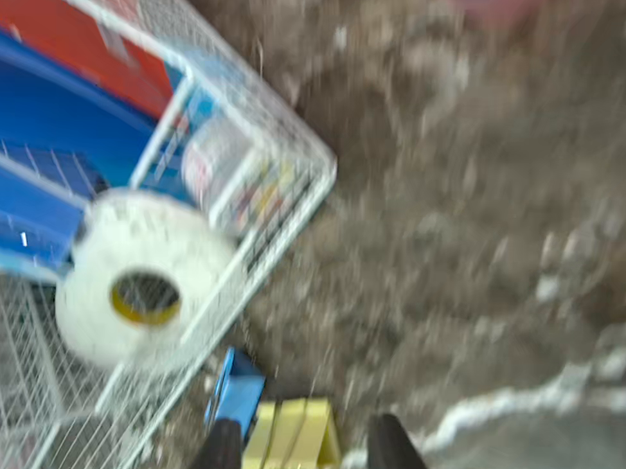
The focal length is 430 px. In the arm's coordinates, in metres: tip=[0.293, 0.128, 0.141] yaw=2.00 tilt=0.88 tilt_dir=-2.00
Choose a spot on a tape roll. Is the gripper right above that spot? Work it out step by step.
Tape roll: pixel (150, 257)
Going straight down, the gripper lands at: (481, 355)
Error right in the picture ≈ -0.156 m
Error up in the picture ≈ 0.042 m
Picture right, in the arm's axes = (cos(yaw), sin(yaw)) = (cos(2.00), sin(2.00)) = (-0.416, 0.909)
Picture up, in the arm's axes = (-sin(yaw), cos(yaw)) = (-0.909, -0.416)
Move = error right · picture right + error up · picture up = -0.156 · (-0.416, 0.909) + 0.042 · (-0.909, -0.416) = (0.027, -0.159) m
Target = tip + move = (0.293, 0.128) + (0.027, -0.159) = (0.320, -0.031) m
Length of the move = √(0.027² + (-0.159)²) = 0.161 m
Lined up (within 0.02 m)? 0.161 ≥ 0.02, so no
